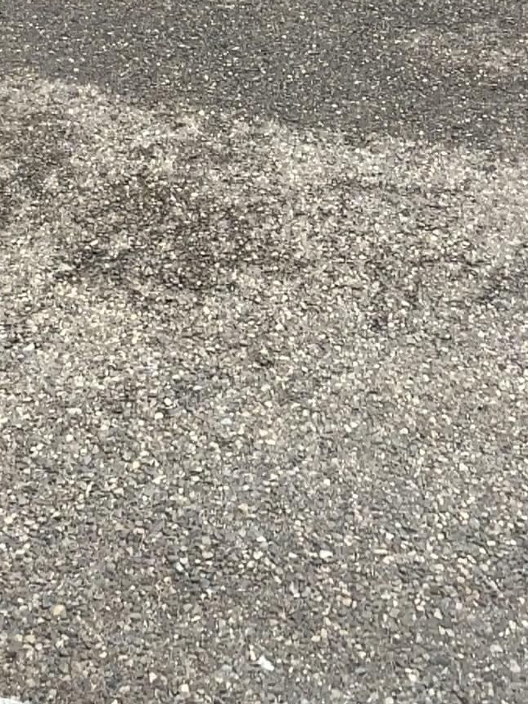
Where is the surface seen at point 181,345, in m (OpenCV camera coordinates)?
(-0.16, -0.01, 2.55)

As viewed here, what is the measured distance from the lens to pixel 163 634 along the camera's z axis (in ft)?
6.57

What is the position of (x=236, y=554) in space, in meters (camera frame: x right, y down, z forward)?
(-0.04, 0.32, 2.13)

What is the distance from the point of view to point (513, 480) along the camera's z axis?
7.50ft

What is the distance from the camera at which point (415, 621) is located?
204 cm

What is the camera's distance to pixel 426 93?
3.43 meters

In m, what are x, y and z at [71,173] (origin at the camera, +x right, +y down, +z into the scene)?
(-0.45, -0.42, 3.03)

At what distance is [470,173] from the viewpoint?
122 inches

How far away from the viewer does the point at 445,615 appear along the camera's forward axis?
205cm

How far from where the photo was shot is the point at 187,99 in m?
3.35

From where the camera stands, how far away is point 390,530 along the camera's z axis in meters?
2.19

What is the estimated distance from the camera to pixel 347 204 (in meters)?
2.98
